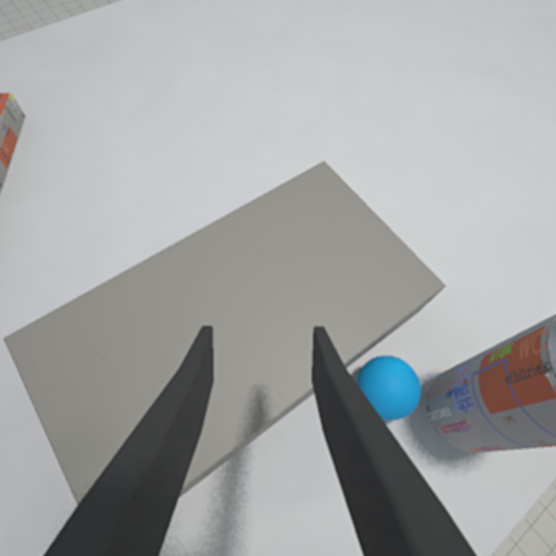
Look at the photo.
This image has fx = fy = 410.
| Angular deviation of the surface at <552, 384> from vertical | 1° |
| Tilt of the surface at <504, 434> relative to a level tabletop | 90° |
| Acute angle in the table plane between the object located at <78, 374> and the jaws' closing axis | 36° |
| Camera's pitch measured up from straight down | 25° |
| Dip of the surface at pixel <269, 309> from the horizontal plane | 0° |
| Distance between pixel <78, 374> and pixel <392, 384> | 18 centimeters |
